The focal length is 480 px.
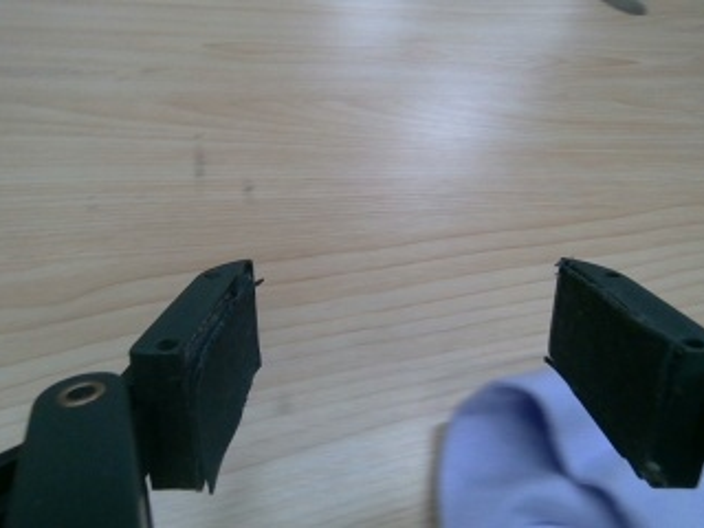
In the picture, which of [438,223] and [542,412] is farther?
[438,223]

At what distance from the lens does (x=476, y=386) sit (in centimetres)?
17.8

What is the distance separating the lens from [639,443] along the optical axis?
7.6cm

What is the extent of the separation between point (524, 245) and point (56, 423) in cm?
20.8

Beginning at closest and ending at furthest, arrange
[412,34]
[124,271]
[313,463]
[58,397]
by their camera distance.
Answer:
[58,397], [313,463], [124,271], [412,34]

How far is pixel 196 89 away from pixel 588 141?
0.23 metres

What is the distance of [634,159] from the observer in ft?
0.95

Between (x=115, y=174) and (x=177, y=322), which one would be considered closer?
(x=177, y=322)

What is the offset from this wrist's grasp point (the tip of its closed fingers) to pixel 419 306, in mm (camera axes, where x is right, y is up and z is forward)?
(17, -10, 82)

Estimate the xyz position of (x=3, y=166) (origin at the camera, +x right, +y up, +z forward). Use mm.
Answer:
(-146, 41, 199)

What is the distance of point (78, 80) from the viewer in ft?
0.79

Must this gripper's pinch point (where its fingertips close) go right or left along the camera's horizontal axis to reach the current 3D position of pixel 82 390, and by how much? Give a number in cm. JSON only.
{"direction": "left", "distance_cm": 4.9}

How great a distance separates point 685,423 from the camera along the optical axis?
0.07m

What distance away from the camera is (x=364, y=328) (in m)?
0.18

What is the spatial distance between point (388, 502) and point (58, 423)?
0.376ft

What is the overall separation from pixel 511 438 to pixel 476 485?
0.073ft

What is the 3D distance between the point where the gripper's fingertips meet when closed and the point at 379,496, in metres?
0.07

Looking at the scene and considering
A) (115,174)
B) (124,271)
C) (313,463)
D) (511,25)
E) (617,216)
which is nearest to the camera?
(313,463)

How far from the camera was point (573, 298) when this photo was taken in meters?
0.10

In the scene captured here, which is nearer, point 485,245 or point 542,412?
point 542,412

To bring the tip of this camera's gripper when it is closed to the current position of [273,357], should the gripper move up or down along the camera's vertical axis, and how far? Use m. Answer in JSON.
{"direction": "down", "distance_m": 0.026}

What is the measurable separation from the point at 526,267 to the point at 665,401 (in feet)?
0.50

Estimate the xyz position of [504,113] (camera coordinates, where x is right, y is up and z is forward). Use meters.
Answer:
(0.094, 0.093, 0.293)

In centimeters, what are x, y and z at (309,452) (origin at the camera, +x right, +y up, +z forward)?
(-1.4, -6.0, 15.3)

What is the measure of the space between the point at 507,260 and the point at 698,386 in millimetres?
153

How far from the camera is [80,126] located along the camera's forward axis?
22.1cm

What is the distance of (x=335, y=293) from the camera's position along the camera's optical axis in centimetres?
19.2
